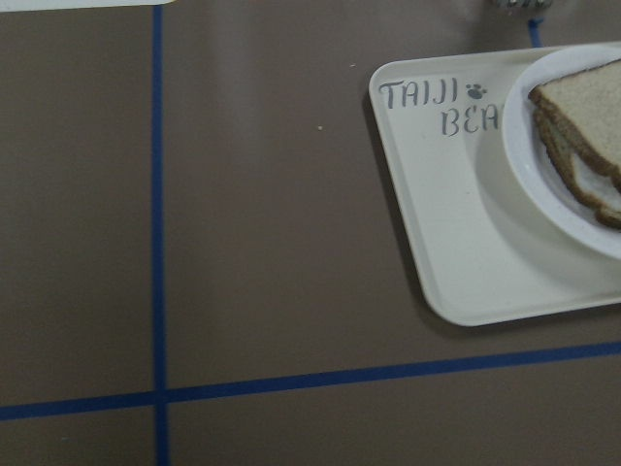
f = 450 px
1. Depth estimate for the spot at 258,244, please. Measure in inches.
15.3
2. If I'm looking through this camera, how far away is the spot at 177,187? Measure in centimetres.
40.6
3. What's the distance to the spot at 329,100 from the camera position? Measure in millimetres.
441
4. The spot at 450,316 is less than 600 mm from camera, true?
yep
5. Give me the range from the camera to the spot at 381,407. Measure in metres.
0.346
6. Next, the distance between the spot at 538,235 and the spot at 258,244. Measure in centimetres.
24.5
